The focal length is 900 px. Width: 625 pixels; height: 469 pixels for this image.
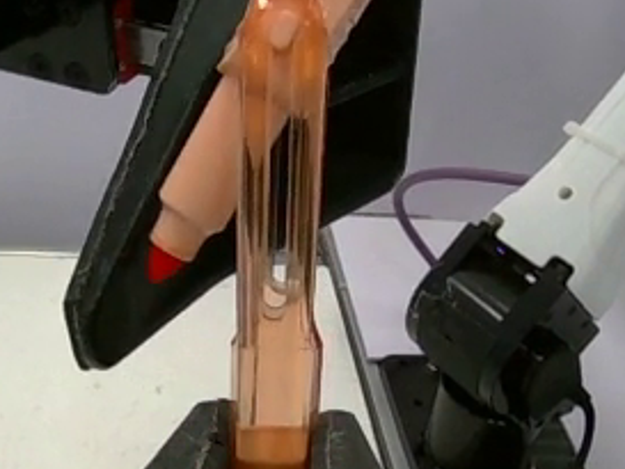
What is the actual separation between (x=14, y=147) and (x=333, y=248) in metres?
0.25

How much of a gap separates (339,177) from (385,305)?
48.9 cm

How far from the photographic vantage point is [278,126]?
0.385ft

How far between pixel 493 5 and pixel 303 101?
61.0 cm

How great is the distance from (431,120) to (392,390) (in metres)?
0.25

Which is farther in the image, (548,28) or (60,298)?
(548,28)

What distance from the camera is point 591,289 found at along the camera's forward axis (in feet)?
1.44

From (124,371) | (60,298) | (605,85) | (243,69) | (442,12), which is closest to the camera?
(243,69)

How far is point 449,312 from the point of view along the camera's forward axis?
1.453ft

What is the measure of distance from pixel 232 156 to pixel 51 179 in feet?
1.95

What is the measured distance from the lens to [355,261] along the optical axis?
0.70 metres

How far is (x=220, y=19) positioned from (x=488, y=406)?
0.34 meters

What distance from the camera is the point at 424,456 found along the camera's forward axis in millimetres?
513

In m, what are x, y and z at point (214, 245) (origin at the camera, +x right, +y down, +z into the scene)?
(-0.016, 0.002, 0.150)

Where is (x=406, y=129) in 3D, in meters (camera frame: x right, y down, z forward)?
(0.018, -0.020, 0.178)

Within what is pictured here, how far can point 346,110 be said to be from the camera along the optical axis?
6.77 inches

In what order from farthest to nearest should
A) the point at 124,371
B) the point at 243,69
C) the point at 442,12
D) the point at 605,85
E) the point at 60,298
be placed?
1. the point at 605,85
2. the point at 442,12
3. the point at 60,298
4. the point at 124,371
5. the point at 243,69

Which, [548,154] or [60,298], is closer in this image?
[60,298]

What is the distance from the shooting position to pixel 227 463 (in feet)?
0.39

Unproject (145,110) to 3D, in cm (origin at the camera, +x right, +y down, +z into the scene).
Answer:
(-2.5, -1.8, 13.7)

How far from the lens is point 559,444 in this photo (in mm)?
552

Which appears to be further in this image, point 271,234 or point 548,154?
point 548,154

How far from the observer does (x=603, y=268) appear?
1.435 ft
